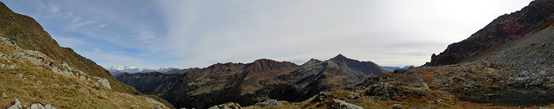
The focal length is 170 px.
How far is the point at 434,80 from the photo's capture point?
67688mm

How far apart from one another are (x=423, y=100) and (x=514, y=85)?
3005cm

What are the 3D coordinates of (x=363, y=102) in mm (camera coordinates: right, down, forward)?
(20679, 11480, 40000)

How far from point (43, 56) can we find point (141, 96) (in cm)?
3074

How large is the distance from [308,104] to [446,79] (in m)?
57.5

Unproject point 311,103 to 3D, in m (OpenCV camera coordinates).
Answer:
(9.30, 13.40, 45.53)

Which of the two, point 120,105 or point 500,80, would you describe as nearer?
point 120,105

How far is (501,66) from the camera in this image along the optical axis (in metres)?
64.1

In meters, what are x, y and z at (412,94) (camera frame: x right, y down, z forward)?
(35.06, 10.38, 43.41)

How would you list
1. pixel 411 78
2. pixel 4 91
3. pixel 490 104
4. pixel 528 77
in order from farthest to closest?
1. pixel 411 78
2. pixel 528 77
3. pixel 490 104
4. pixel 4 91

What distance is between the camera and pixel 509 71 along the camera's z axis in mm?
56375

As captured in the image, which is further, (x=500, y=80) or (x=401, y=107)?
(x=500, y=80)

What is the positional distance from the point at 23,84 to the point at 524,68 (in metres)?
120

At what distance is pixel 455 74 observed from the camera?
6512cm

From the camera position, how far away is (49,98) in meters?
20.2

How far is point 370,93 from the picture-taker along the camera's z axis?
4919 centimetres

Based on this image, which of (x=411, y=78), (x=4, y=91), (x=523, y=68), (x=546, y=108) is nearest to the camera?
(x=4, y=91)

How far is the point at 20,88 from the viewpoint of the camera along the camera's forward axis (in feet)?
65.7

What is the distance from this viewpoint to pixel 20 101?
1725 centimetres

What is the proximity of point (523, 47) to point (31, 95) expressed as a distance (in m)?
144

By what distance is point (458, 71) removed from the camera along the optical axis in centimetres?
6794

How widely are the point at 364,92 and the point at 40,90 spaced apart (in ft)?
223

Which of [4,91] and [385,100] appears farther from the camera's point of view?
[385,100]
